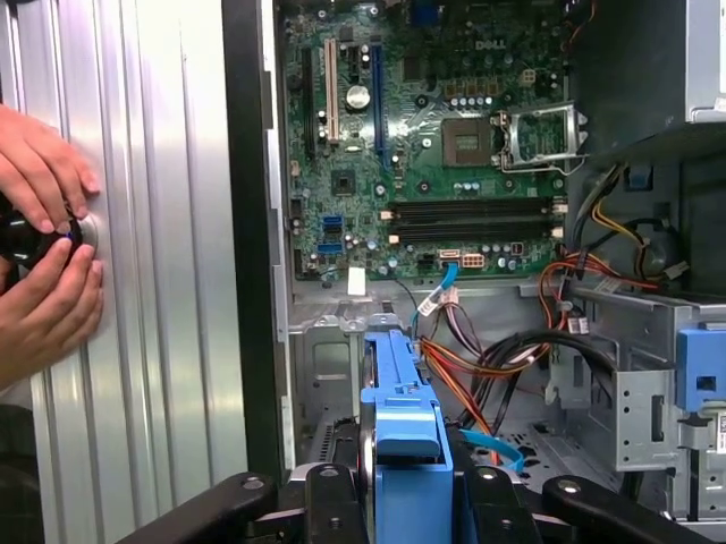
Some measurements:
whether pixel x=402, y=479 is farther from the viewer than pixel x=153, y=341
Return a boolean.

false

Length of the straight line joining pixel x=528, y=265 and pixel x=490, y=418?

5.7in

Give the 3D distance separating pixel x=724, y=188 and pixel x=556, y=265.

5.5in

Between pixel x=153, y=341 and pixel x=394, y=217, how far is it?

10.1in

